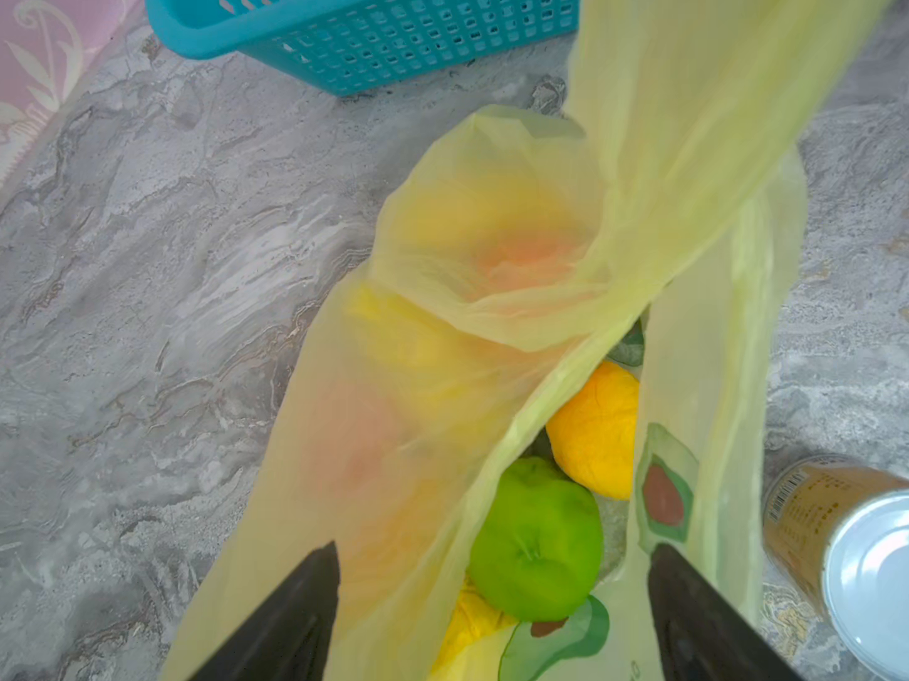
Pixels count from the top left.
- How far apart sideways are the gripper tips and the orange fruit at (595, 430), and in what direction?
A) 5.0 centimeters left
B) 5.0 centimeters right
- B)
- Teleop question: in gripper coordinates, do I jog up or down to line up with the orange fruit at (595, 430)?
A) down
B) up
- A)
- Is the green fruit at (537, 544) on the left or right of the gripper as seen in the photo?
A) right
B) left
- A)
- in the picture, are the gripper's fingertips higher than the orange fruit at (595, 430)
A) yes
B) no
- B)
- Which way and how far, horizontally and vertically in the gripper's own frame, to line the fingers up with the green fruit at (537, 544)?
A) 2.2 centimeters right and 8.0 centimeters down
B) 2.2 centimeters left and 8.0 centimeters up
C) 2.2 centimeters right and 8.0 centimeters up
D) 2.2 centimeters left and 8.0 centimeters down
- A)
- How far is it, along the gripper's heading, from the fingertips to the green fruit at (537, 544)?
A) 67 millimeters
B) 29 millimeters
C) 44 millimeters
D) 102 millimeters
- A)
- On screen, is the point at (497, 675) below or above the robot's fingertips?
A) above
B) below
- B)
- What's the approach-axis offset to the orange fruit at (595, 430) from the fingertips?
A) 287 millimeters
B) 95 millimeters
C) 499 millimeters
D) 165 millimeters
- B)
